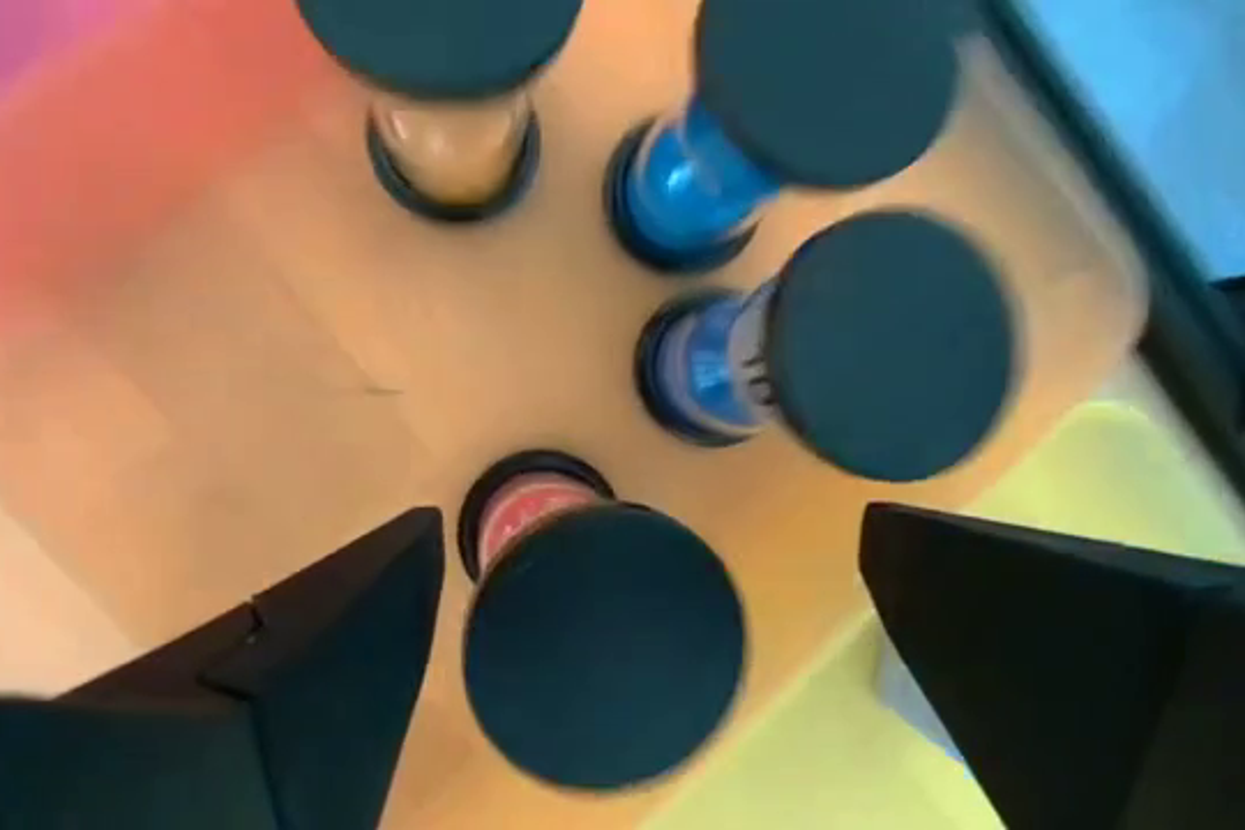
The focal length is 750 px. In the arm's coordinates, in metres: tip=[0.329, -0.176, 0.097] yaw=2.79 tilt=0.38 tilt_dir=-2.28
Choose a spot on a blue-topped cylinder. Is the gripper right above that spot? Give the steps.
Blue-topped cylinder: pixel (828, 77)
Spot straight below the gripper: (648, 530)
Error right in the image ~ 0.030 m
Error up in the image ~ 0.074 m
Image right, in the arm's axes = (cos(yaw), sin(yaw)) = (cos(2.79), sin(2.79)) = (-0.939, 0.344)
Image up, in the arm's axes = (-sin(yaw), cos(yaw)) = (-0.344, -0.939)
Move = error right * image right + error up * image up = 0.030 * (-0.939, 0.344) + 0.074 * (-0.344, -0.939) = (-0.054, -0.059) m
New position = tip + move = (0.329, -0.176) + (-0.054, -0.059) = (0.275, -0.235) m
Length of the move = sqrt((-0.054)**2 + (-0.059)**2) = 0.080 m
Lined up (within 0.02 m)? 0.080 >= 0.02, so no
